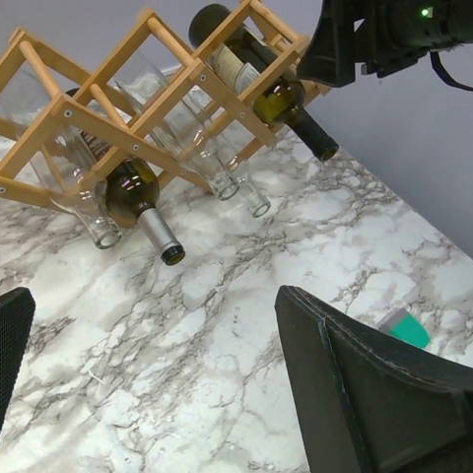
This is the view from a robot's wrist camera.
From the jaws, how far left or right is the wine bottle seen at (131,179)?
left: 4.3 cm
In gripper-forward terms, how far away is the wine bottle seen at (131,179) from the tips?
31.4 cm
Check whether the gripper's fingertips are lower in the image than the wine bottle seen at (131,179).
yes
